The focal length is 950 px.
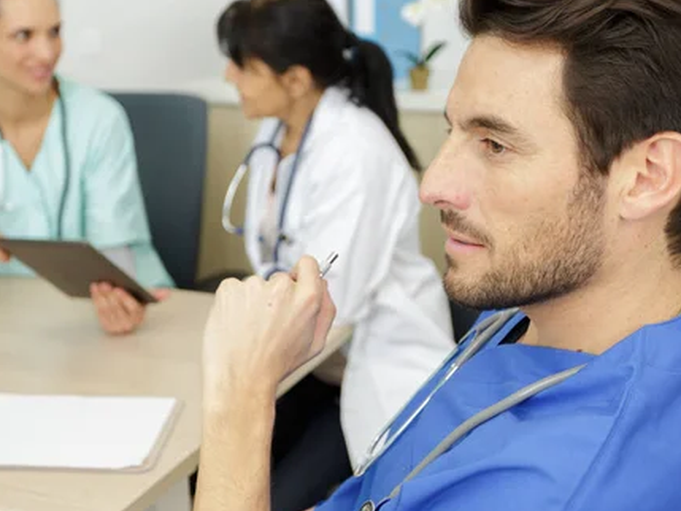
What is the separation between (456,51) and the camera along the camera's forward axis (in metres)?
3.37

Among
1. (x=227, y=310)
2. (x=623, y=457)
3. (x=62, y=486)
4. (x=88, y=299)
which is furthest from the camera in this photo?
(x=88, y=299)

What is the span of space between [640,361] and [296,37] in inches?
53.7

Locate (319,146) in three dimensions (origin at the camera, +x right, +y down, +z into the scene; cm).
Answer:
(-4, -22, 193)

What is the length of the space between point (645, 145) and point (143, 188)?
165 cm

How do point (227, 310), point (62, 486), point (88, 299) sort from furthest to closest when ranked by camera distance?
point (88, 299), point (62, 486), point (227, 310)

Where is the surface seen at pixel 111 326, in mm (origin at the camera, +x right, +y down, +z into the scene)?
(-378, 117, 1563)

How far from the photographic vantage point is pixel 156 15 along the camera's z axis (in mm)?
3214

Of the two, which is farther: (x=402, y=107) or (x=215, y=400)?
(x=402, y=107)

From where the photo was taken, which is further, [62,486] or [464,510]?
[62,486]

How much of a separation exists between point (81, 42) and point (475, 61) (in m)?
2.27

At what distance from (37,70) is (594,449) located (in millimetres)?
1596

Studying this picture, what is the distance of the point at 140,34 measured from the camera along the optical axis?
10.4ft

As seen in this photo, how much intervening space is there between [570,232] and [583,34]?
0.18 meters

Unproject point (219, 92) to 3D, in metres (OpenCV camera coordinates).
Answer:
(-0.37, -0.49, 2.88)

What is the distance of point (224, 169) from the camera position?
9.24ft

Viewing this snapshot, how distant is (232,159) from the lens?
9.24 ft

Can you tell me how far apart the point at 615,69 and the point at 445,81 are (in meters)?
2.32

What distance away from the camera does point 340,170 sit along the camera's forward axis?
1.86 metres

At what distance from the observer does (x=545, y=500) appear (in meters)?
0.75

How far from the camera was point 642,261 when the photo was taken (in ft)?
2.95

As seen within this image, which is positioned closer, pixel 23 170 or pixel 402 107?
pixel 23 170

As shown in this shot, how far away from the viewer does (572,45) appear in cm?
87
